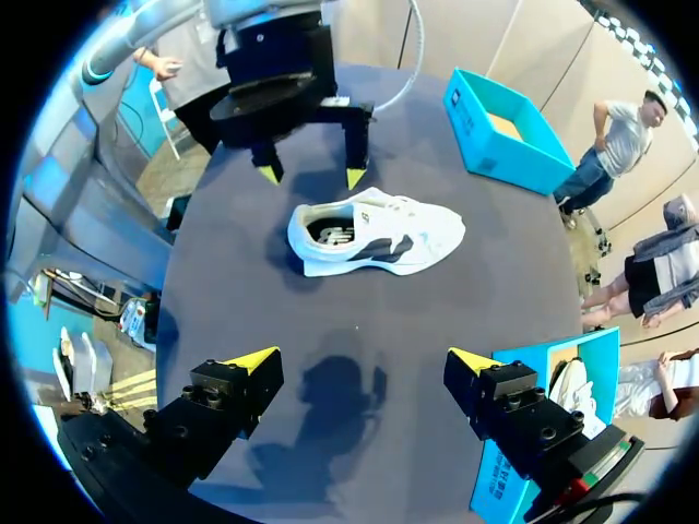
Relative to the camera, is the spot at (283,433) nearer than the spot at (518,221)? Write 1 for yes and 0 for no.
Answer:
1
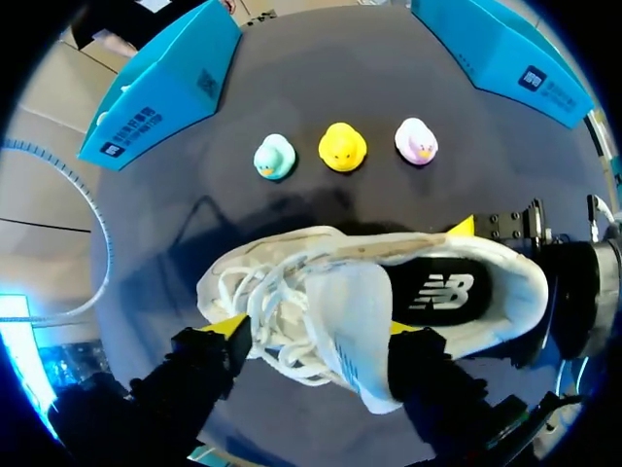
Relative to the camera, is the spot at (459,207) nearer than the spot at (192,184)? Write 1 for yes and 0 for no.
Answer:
1
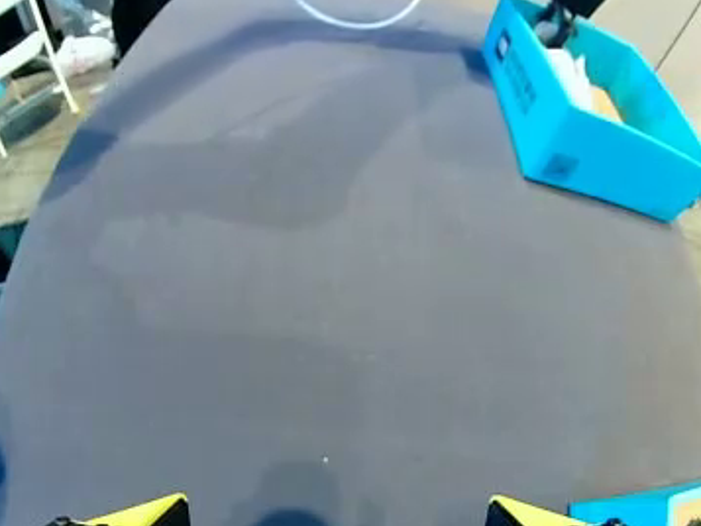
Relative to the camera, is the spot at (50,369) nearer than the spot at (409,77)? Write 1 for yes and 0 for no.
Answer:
1
